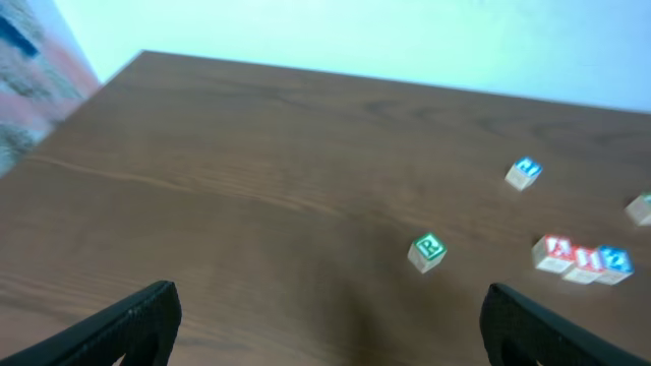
> How far must the end effector move forward until its tips are level with the cube near 428,249?
A. 39.1 centimetres
B. 104.1 centimetres
C. 24.0 centimetres
D. 63.8 centimetres
C
> What side-to-side motion aligns the claw with the cube near 428,249?
A. left: 11.7 centimetres
B. right: 11.7 centimetres
B
